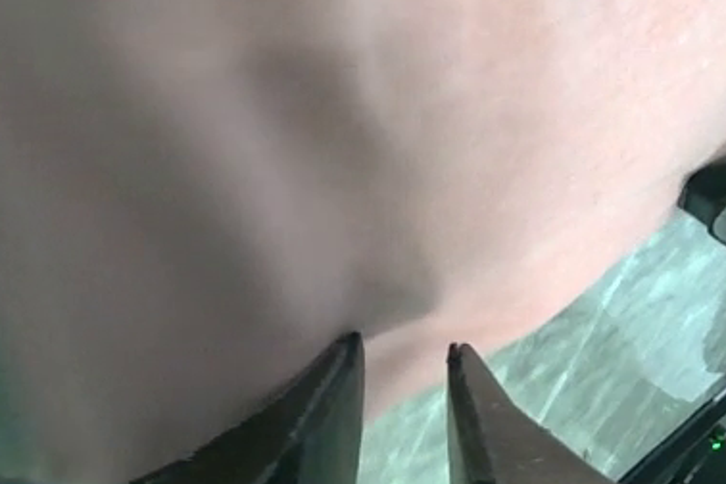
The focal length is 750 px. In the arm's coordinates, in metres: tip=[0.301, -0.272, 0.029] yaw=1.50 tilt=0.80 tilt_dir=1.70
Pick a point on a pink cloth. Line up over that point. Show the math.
Pink cloth: pixel (285, 75)
Where the gripper would land: (350, 315)
Error right in the image ~ -0.007 m
Error up in the image ~ 0.058 m
Image right, in the arm's axes = (cos(yaw), sin(yaw)) = (cos(1.50), sin(1.50)) = (0.071, 0.997)
Image up, in the arm's axes = (-sin(yaw), cos(yaw)) = (-0.997, 0.071)
Move = error right * image right + error up * image up = -0.007 * (0.071, 0.997) + 0.058 * (-0.997, 0.071) = (-0.058, -0.003) m
Goal = tip + move = (0.301, -0.272) + (-0.058, -0.003) = (0.243, -0.275) m
Distance to move = sqrt((-0.058)**2 + (-0.003)**2) = 0.058 m
Already lined up (within 0.02 m)? 0.058 >= 0.02, so no
